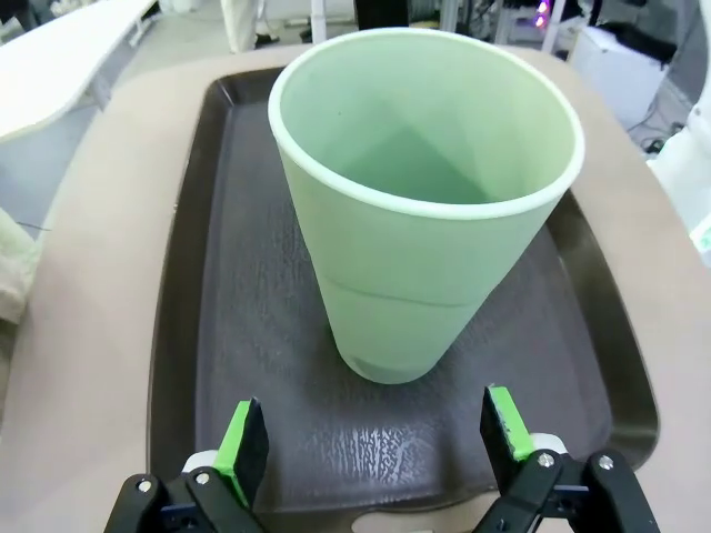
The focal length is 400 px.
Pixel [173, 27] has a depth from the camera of 252.7 centimeters.
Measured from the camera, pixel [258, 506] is 18.3 centimeters away.
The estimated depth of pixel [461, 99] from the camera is 13.8 centimeters.
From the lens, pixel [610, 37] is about 145.4 centimeters away.
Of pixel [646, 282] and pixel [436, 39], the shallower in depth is pixel [436, 39].
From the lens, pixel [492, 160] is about 14.6 centimeters away.
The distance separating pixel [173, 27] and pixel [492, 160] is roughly 337.2 centimeters.
